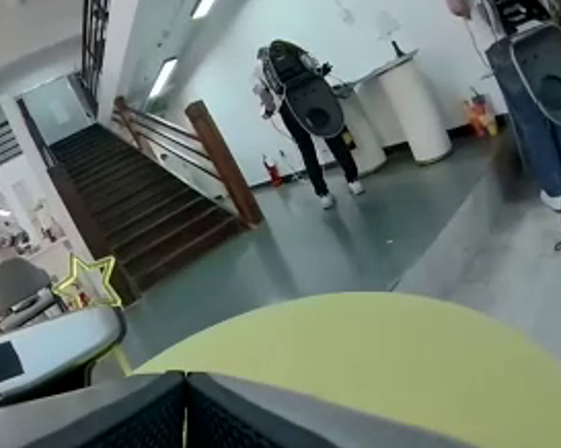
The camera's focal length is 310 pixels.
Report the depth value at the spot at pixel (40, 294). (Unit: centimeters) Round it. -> 165 cm.
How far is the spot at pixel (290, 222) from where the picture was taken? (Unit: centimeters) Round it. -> 244 cm.
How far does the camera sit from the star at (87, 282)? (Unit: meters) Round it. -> 2.14 m.
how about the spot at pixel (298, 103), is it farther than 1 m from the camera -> Yes.
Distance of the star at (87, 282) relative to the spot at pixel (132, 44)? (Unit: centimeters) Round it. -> 260 cm.
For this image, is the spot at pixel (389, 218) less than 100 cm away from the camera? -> No.
